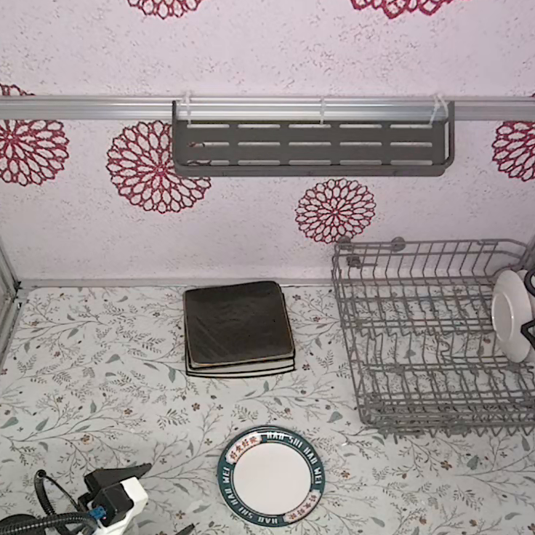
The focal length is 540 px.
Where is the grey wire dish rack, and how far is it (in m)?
(418, 318), 1.180 m
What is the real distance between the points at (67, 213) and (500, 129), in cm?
86.7
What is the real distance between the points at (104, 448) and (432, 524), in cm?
57.7
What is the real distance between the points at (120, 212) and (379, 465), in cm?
72.1
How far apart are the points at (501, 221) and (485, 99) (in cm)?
30.3
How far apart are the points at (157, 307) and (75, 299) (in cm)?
18.8
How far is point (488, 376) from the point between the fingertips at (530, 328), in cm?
15.0
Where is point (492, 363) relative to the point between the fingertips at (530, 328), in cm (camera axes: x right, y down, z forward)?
-0.1, 6.8, 14.3
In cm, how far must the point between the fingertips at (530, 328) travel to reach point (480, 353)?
16.4
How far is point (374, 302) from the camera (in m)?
1.205
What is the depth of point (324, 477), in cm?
91.7
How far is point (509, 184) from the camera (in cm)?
109.4
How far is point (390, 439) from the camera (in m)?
0.961
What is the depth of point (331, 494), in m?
0.915
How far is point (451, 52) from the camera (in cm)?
89.4
